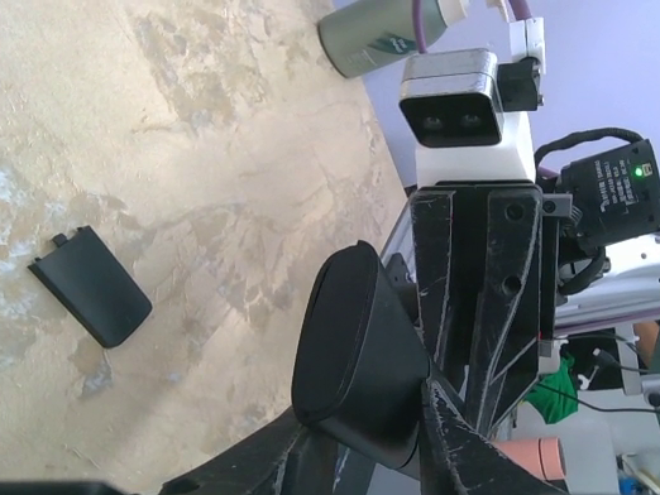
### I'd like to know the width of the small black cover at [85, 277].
0.036 m

